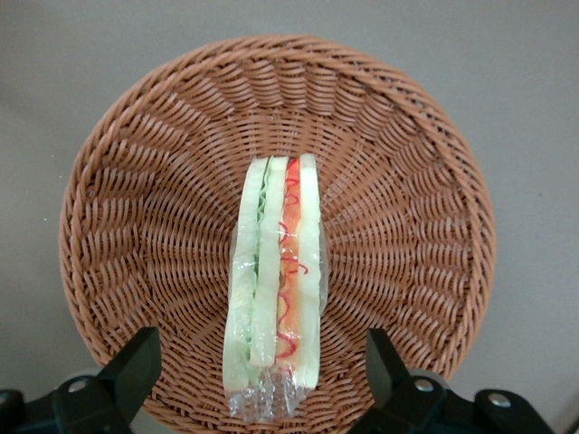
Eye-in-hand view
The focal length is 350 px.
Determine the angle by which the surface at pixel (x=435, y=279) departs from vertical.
about 27 degrees

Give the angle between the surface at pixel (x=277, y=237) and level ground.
about 39 degrees

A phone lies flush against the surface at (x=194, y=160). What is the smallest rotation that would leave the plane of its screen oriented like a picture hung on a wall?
about 87 degrees

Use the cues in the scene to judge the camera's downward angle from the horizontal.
about 81 degrees

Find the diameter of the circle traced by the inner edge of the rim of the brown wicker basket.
about 26.3 centimetres

